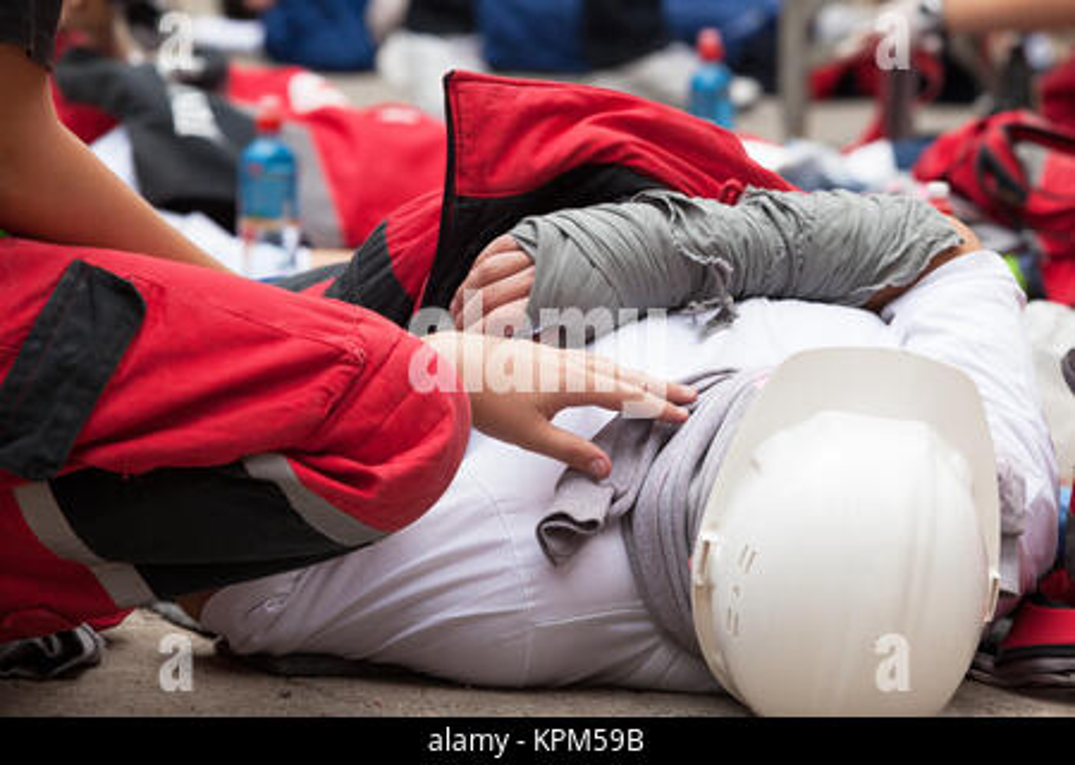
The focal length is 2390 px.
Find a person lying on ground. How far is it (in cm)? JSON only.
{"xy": [658, 512], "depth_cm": 178.4}
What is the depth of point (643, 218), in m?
1.917
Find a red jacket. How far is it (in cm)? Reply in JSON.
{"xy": [533, 178], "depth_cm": 197.8}
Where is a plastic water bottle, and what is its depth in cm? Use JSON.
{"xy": [268, 199], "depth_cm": 287.7}
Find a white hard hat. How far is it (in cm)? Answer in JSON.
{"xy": [849, 541], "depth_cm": 166.5}
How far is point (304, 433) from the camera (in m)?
1.616
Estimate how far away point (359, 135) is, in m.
2.888
